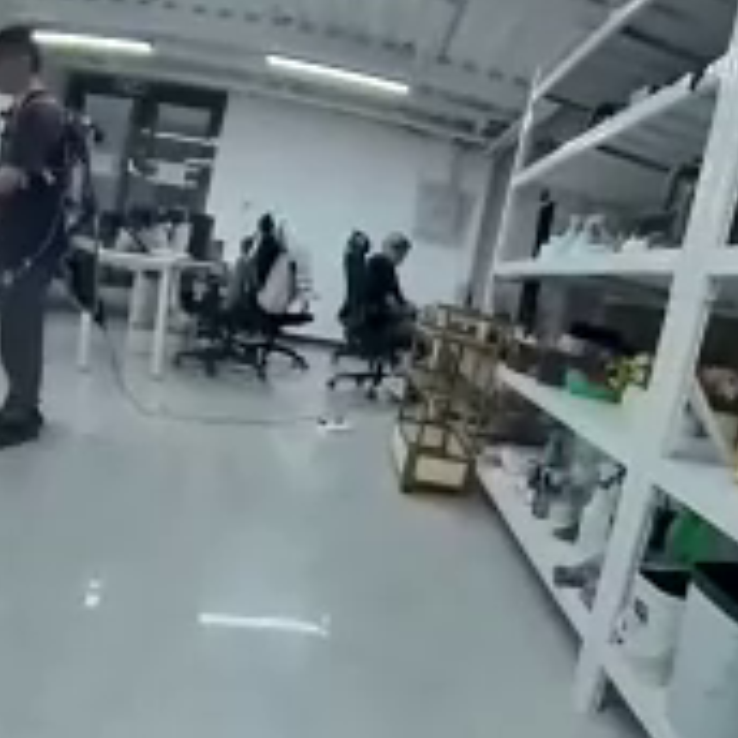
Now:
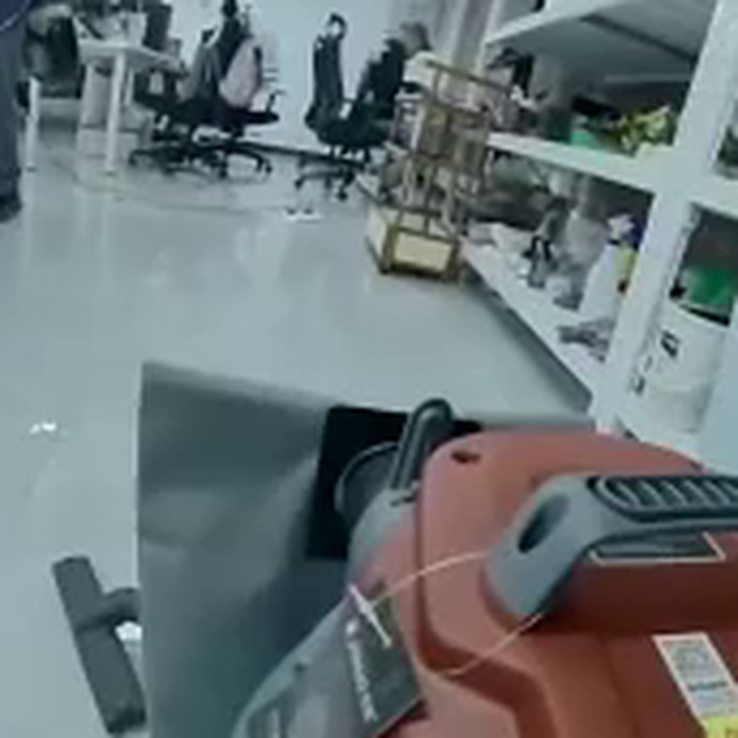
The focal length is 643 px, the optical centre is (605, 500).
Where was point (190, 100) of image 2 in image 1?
[232, 309]
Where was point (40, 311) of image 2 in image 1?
[94, 547]
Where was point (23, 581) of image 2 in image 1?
out of view
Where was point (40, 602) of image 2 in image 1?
out of view
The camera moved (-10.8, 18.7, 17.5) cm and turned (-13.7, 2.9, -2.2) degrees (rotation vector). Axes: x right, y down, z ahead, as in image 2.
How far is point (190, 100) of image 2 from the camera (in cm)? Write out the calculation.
Match in image 1: (232, 309)
Lens distortion: too large to triangulate
Depth ≈ 331.0 cm
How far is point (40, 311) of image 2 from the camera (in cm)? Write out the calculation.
Match in image 1: (94, 547)
Lens distortion: too large to triangulate
Depth ≈ 125.8 cm
